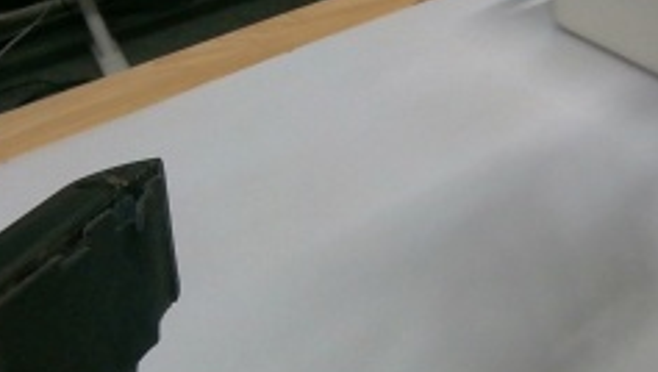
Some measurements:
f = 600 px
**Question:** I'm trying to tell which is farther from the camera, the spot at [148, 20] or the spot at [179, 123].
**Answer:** The spot at [148, 20].

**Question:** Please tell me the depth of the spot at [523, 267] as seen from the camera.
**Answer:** About 10.9 in.

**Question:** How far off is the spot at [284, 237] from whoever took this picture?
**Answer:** About 12.4 in.

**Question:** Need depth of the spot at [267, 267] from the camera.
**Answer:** About 11.9 in.

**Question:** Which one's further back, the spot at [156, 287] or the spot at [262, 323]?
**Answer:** The spot at [262, 323].

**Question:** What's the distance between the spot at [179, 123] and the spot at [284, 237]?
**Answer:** About 5.1 in.

